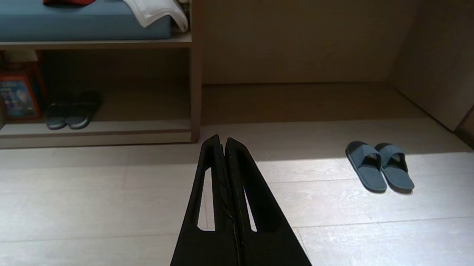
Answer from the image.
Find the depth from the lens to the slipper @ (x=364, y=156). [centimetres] Estimated at 106.3 cm.
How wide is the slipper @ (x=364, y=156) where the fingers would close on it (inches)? roughly 4.3 in
